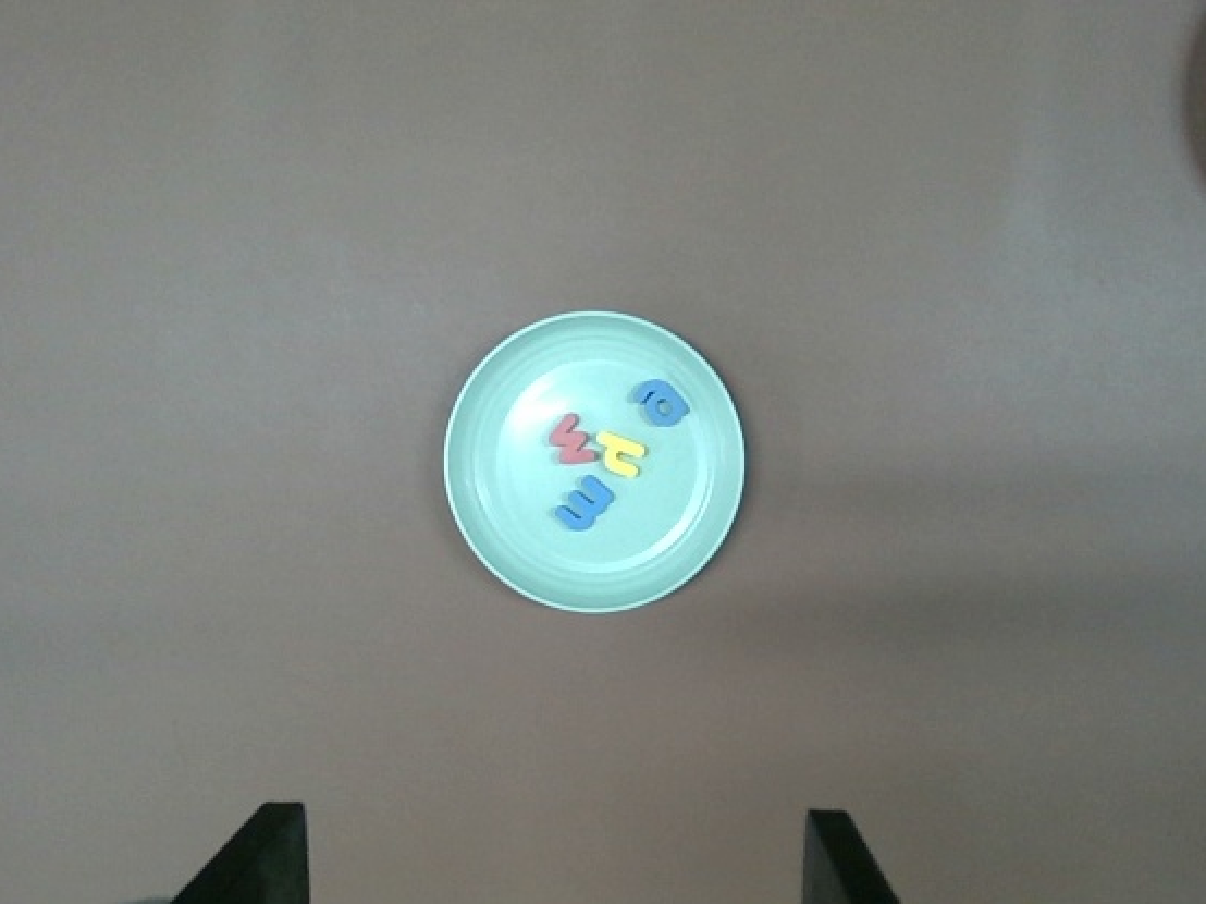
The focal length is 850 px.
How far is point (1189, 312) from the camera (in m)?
0.56
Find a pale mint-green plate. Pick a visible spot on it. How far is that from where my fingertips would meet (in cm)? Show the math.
Where the fingertips would meet: at (559, 851), depth ≈ 16.4 cm
Pale mint-green plate: at (628, 539), depth ≈ 58.5 cm
Ahead = object depth − fingertip depth = 58.5 − 16.4 = 42.1 cm
Right of the fingertips ≈ 2.1 cm
Down from the fingertips ≈ -5.7 cm
Total distance = √(ahead² + right² + down²) = √(42.1² + 2.1² + (-5.7)²) = 42.5 cm
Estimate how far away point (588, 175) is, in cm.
55.8
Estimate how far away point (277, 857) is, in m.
0.14
